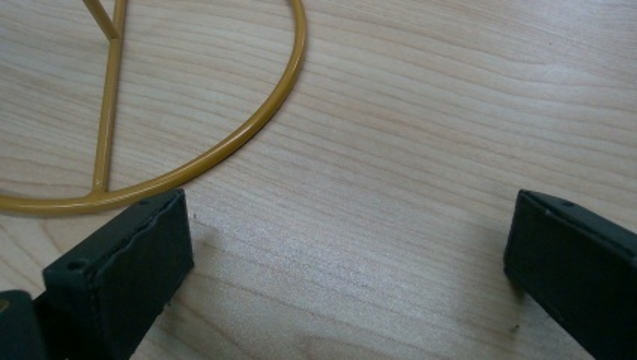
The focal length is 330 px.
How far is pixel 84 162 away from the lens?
0.124m

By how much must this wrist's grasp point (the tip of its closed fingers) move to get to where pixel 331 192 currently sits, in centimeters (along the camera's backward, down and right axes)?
(-0.6, -0.2, -0.4)

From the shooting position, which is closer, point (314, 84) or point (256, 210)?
point (256, 210)

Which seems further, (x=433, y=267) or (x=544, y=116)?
(x=544, y=116)

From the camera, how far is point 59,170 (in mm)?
123

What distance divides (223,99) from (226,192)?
1.74 inches

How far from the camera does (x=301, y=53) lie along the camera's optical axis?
0.470 ft

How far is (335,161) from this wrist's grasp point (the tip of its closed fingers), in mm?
18

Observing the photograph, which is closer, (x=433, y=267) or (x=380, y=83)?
(x=433, y=267)

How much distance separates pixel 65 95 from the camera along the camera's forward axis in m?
0.139

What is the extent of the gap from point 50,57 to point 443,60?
0.180 meters

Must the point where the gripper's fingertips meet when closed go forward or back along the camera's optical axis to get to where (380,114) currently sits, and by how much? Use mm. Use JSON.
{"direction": "forward", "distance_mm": 21}

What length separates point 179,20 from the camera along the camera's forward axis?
0.160 metres

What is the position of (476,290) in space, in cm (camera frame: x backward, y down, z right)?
(-10.3, 3.5, 5.0)

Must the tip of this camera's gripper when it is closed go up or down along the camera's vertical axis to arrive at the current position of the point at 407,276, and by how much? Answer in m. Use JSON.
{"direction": "down", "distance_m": 0.025}

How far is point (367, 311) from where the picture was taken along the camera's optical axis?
0.100 meters

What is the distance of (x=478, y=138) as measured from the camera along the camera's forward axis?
0.128 meters

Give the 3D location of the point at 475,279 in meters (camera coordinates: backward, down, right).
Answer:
(-0.104, 0.032, 0.050)

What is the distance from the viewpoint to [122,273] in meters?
0.062

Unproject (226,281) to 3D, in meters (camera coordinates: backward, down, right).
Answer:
(-0.105, 0.033, -0.029)

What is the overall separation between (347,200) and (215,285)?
52 millimetres

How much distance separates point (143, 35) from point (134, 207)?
11.8 cm

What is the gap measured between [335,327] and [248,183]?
0.188 feet

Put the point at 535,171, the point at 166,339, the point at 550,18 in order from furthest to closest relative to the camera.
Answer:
the point at 550,18 → the point at 535,171 → the point at 166,339

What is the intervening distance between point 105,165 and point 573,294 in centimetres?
14.7

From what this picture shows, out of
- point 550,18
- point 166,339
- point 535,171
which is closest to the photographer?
point 166,339

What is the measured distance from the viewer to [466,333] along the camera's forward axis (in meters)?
0.097
